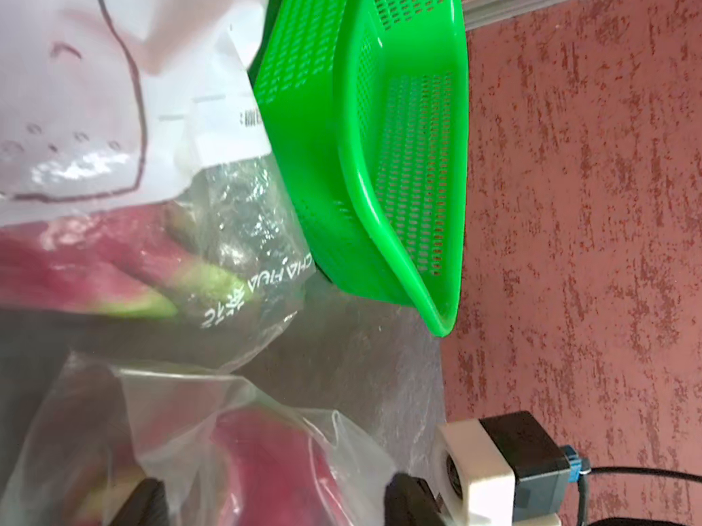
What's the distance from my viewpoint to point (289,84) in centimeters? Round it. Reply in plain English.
Looks like 26 cm.

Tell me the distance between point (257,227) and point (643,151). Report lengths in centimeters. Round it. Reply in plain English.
It comes to 71 cm.

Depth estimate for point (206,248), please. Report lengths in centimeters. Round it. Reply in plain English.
16 cm or so.

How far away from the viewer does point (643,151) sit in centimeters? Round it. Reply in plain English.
72 cm from the camera.

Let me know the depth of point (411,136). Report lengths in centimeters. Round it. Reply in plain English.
It's roughly 51 cm from the lens.

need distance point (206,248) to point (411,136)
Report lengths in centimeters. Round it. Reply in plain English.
roughly 39 cm

